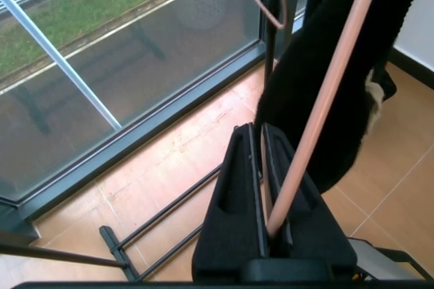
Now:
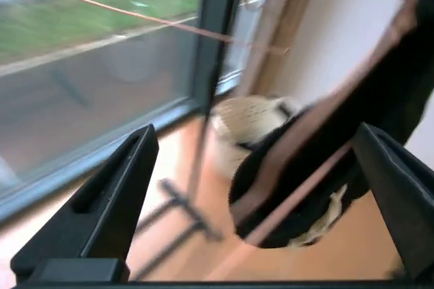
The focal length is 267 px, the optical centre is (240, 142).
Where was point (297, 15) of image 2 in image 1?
out of view
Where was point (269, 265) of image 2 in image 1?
[345, 214]
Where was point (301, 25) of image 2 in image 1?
out of view
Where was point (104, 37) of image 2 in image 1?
out of view
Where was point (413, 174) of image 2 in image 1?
on the gripper
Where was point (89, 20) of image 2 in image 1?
out of view
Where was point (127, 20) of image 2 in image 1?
out of view
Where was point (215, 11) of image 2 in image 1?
out of view
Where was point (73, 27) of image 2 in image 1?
out of view
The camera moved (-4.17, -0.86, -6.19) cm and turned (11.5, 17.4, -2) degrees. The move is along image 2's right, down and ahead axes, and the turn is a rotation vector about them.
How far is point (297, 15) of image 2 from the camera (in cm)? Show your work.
Match in image 1: out of view, so can't triangulate
Estimated depth ~ 125.3 cm
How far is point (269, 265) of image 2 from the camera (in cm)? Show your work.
Match in image 1: (345, 214)
Lens distortion: small
With the camera's turn undone = (345, 214) rotated by (-11.5, -17.4, 2) degrees = (260, 271)
Parallax in x = 260 - 269 = -9 px, too small to triangulate
Estimated depth ~ 115.7 cm
